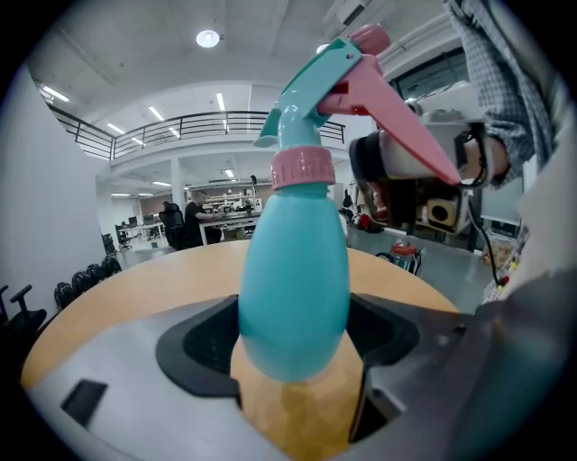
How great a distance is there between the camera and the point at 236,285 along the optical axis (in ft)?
0.923

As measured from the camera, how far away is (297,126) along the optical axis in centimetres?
6.3
